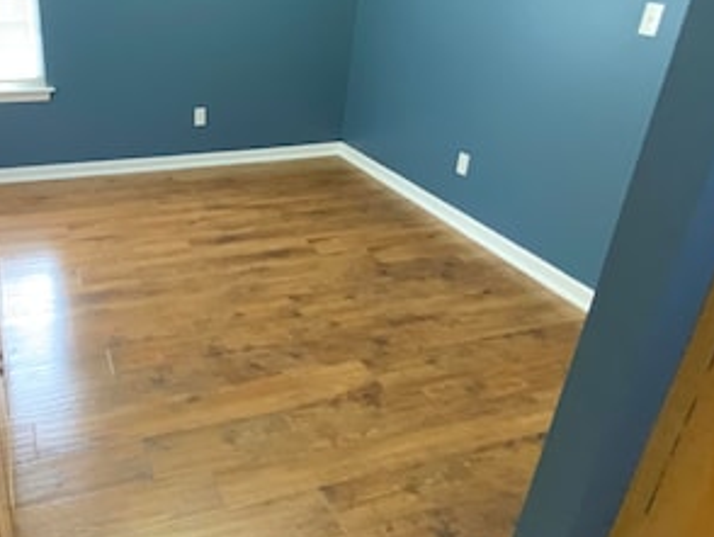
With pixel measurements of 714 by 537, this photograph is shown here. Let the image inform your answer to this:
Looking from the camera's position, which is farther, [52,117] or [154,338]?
[52,117]

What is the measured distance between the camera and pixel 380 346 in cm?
258

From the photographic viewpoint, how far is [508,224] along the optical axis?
3401 mm

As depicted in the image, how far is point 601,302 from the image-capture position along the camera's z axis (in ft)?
4.66

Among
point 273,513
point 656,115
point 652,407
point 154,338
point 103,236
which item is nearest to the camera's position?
point 656,115

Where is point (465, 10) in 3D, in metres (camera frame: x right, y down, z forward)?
(0.50, -1.33, 3.38)

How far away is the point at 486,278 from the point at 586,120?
809 millimetres

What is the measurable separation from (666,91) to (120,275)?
2215 millimetres

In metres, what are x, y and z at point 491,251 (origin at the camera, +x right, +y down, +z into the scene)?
(0.61, -0.10, 3.49)

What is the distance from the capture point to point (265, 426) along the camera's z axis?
2.07 m

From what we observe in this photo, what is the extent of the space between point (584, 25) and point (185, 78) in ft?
6.89

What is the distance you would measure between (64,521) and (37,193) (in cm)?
231

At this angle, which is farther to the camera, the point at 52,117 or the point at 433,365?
the point at 52,117

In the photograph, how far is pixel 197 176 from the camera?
152 inches

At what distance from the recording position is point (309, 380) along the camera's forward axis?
2318mm

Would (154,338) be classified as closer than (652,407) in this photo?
No

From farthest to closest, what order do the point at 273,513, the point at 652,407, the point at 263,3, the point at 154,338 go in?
the point at 263,3, the point at 154,338, the point at 273,513, the point at 652,407

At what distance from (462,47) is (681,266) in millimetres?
2464

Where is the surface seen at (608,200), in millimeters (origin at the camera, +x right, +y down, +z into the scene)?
(964, -300, 2942)

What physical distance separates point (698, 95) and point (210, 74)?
3090mm

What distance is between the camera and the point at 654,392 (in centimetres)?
146

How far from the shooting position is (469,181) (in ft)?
11.7

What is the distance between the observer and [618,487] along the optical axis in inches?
62.2
